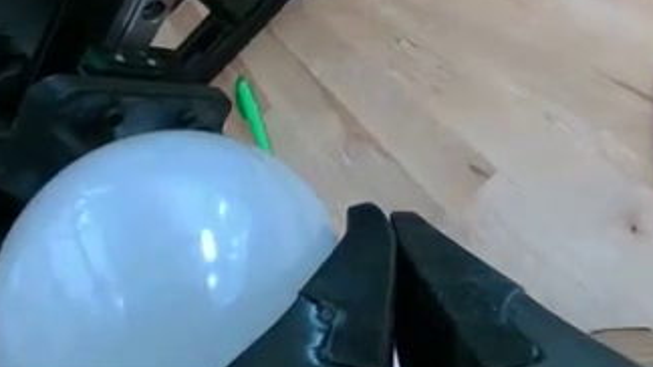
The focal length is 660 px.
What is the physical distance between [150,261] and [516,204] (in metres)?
0.326

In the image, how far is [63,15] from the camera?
164mm

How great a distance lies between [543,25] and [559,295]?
19.7cm

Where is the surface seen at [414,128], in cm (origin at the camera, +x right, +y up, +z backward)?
(6.4, 4.1, -47.8)

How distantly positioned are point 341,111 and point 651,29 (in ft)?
0.779

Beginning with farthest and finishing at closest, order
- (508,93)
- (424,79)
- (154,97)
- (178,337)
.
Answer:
(424,79) > (508,93) > (154,97) > (178,337)

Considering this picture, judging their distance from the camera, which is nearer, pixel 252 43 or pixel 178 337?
pixel 178 337

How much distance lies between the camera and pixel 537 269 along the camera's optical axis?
0.374 metres

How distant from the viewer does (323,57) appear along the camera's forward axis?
1.909ft

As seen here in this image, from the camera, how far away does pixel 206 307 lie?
105mm

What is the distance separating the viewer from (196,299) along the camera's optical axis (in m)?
0.105

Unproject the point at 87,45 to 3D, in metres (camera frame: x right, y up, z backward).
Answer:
(-0.063, 0.036, -0.169)

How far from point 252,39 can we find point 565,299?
0.429 meters

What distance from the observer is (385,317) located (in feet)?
0.232

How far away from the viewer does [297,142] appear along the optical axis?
0.550m

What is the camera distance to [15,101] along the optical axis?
0.566 ft

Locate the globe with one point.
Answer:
(279, 257)

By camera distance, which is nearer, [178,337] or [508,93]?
[178,337]
